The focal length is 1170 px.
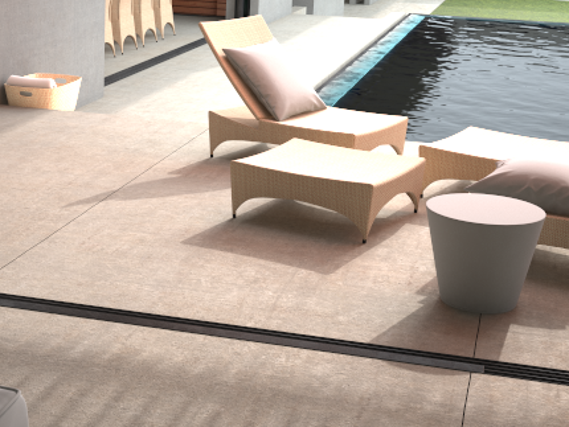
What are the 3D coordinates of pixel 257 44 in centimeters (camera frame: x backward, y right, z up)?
(-742, -17, 108)

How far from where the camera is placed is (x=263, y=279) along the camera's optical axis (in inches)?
199

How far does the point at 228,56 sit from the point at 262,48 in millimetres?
283

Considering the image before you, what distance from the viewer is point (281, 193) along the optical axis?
577cm

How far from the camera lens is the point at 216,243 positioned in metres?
5.50

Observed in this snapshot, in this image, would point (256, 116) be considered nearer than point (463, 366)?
No

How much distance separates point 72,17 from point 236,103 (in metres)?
1.77

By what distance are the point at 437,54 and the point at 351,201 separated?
928cm

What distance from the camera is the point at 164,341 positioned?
168 inches

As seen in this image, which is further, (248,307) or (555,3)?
(555,3)

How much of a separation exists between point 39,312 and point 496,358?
171 cm

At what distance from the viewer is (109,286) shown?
15.9 feet

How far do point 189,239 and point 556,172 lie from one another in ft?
5.57

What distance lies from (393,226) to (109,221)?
1.42 metres

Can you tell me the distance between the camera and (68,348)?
415 cm

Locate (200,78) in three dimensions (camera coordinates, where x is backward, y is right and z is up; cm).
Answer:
(-1193, -86, 139)

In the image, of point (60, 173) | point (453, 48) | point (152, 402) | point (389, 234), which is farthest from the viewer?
point (453, 48)

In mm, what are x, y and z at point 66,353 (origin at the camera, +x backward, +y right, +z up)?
(-4109, -762, -488)

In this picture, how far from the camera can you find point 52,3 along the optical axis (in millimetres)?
9269

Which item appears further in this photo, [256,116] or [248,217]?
[256,116]

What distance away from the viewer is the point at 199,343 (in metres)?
4.27

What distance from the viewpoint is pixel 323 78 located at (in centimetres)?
1228

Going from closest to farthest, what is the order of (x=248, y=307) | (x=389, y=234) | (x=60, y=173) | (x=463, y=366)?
1. (x=463, y=366)
2. (x=248, y=307)
3. (x=389, y=234)
4. (x=60, y=173)
